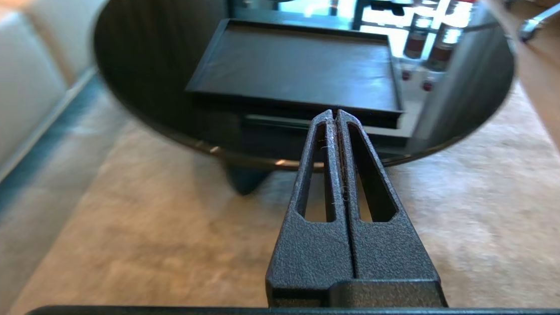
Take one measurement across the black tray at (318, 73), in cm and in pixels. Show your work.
Physical size ≈ 36.1 cm
Endpoints: (200, 62), (399, 82)
Apparent size = √((399 - 200)² + (82 - 62)²) = 200 px
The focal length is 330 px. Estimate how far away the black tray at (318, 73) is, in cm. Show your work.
Distance = focal length × physical size / apparent size = 330 × 36.1 / 200 = 59.6 cm
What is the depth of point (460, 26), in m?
0.75
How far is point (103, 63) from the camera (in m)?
0.60
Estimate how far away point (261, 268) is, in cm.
79.5
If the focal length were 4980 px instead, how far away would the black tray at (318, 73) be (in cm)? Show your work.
Distance = focal length × physical size / apparent size = 4980 × 36.1 / 200 = 898.9 cm
